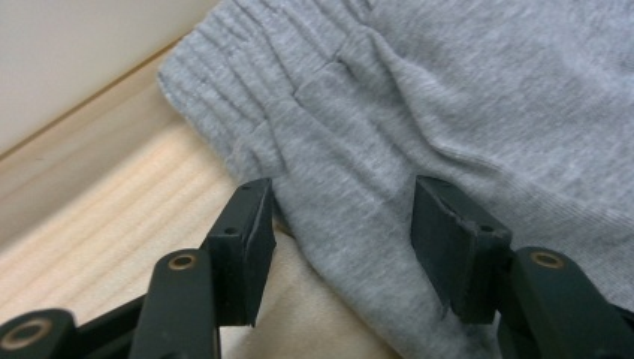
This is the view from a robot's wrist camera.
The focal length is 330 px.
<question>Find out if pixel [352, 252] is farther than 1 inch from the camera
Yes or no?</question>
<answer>yes</answer>
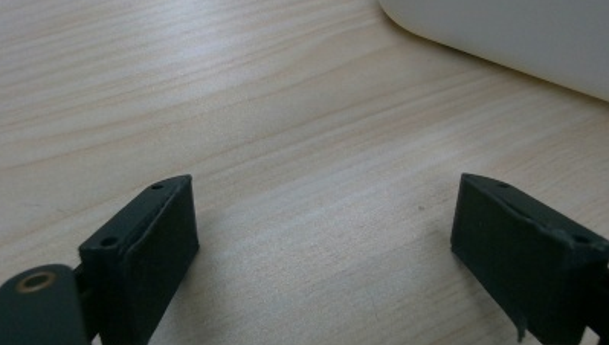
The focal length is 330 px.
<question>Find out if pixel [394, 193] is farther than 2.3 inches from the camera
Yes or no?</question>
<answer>yes</answer>
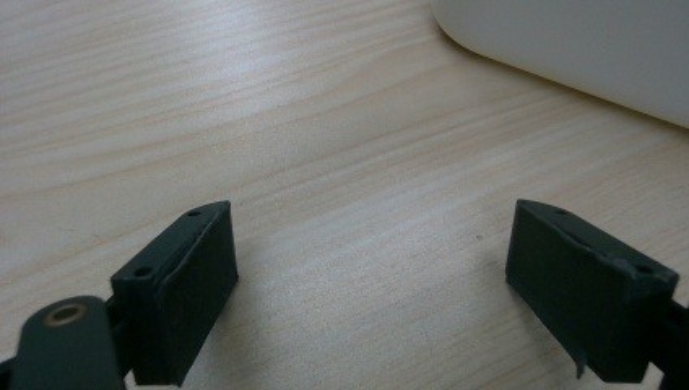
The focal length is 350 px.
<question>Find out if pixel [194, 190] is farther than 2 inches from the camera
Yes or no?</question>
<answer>yes</answer>
